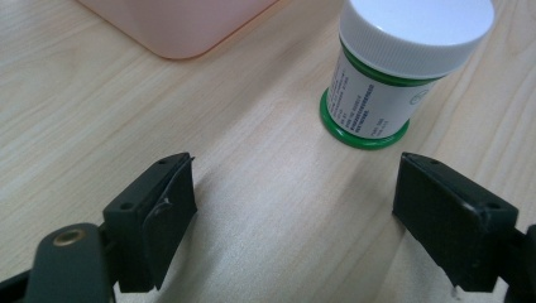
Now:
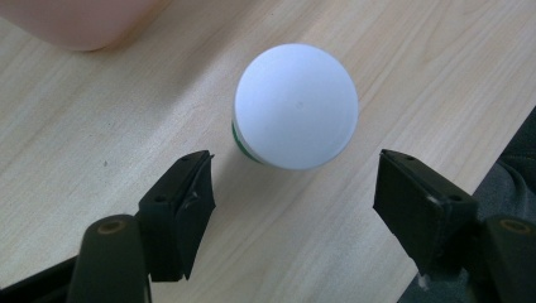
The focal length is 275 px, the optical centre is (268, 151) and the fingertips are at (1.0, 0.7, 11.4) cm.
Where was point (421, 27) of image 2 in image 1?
[494, 30]
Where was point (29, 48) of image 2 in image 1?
[135, 64]
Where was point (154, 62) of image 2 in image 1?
[239, 67]
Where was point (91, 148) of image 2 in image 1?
[172, 136]
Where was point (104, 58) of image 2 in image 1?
[194, 67]
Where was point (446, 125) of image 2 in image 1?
out of view
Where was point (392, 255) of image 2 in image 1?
out of view
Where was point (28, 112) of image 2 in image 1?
[120, 109]
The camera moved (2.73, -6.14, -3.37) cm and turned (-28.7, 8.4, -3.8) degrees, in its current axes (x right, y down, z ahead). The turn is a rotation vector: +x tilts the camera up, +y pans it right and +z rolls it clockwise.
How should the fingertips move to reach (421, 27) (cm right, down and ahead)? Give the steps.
In image 1: (494, 30)
Lens distortion: small
With the camera's turn undone = (494, 30) rotated by (28.7, -8.4, 3.8) degrees = (524, -144)
Shift in y = -144 - 27 = -171 px
Pixels from centre = -144 - 151 = -295 px
Depth = (focal length * move down - pixels from centre * move ahead) / shift = (275 * (-6.14) - (-295) * (-3.37)) / (-171) = (-1688.5 - 994.15) / (-171) = -2682.65 / (-171) = 15.7 cm
Right of the camera = (x - centre x) * depth / focal length = (421 - 268) * 15.7 / 275 = 8.7 cm
Down from the camera = (y - centre y) * depth / focal length = (27 - 151) * 15.7 / 275 = -7.1 cm
From the fingertips = (right, down, depth) - fingertips = (8.7, -7.1, 15.7) - (1.0, 0.7, 11.4) = (7.7, -7.8, 4.3) cm
Would the fingertips close on that exact spot? no
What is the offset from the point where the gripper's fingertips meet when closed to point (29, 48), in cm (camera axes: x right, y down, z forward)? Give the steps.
In image 1: (135, 64)
Lens distortion: small
With the camera's turn undone = (135, 64) rotated by (28.7, -8.4, 3.8) degrees = (24, -180)
Shift in y = -180 - 48 = -228 px
Pixels from centre = -180 - 151 = -331 px
Depth = (focal length * move down - pixels from centre * move ahead) / shift = (275 * (-6.14) - (-331) * (-3.37)) / (-228) = (-1688.5 - 1115.47) / (-228) = -2803.97 / (-228) = 12.3 cm
Right of the camera = (x - centre x) * depth / focal length = (29 - 268) * 12.3 / 275 = -10.7 cm
Down from the camera = (y - centre y) * depth / focal length = (48 - 151) * 12.3 / 275 = -4.6 cm
From the fingertips = (right, down, depth) - fingertips = (-10.7, -4.6, 12.3) - (1.0, 0.7, 11.4) = (-11.7, -5.3, 0.9) cm
Would the fingertips close on that exact spot? no
